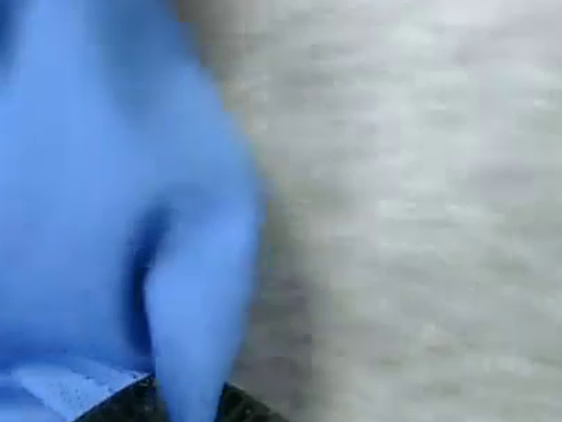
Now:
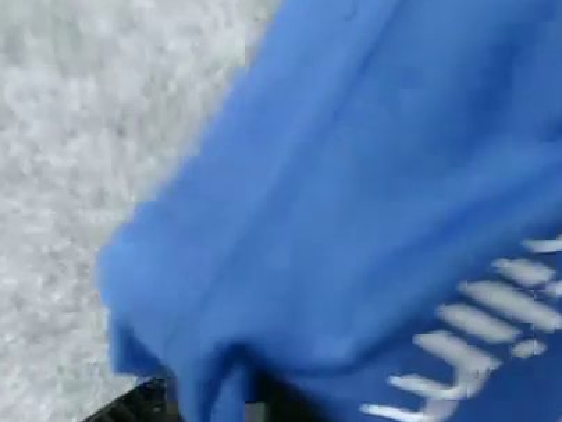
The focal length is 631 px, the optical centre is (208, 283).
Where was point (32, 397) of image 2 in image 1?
out of view
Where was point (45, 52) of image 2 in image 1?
out of view
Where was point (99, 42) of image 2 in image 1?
out of view
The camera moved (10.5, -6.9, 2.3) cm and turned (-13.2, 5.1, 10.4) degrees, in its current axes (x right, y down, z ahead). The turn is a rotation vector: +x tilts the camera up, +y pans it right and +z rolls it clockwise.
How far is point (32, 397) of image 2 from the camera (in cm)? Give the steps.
Same point in image 1: out of view, so can't triangulate
Depth by eye ≈ 12.1 cm
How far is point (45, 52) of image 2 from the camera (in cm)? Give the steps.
Same point in image 1: out of view, so can't triangulate
Depth by eye ≈ 10.3 cm
